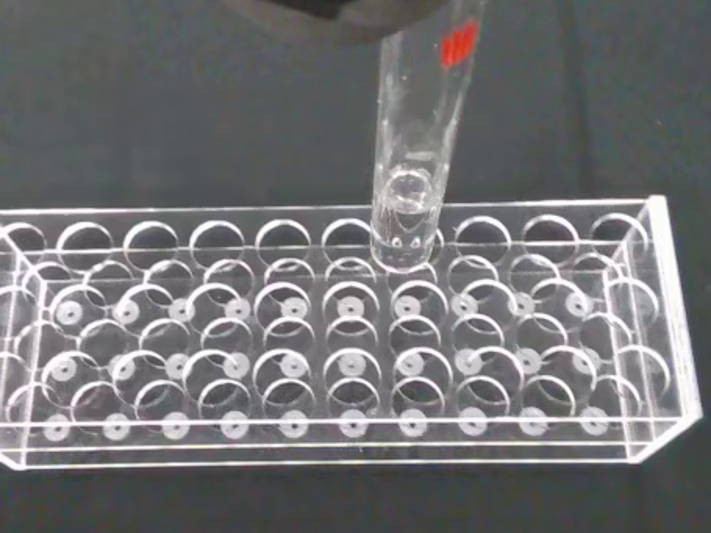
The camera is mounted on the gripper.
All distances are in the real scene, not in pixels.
- How far apart, point to point, are the spot at pixel (x=475, y=263) and the spot at pixel (x=496, y=152)? Round it. Spell it out.
- Six centimetres.
- Is distance camera to the spot at pixel (x=496, y=152) smaller than 95 centimetres? Write 1 for yes and 0 for no.
- 1
- Where along the depth axis is the spot at pixel (x=550, y=368), counting from the camera? Round it. Spell it out.
- Thirty-nine centimetres.
- does the spot at pixel (x=366, y=108) exceed 80 centimetres in distance from the camera
Write 1 for yes and 0 for no.
- 0
- please estimate depth for the spot at pixel (x=296, y=188)
Round it. Spell it out.
- Forty-two centimetres.
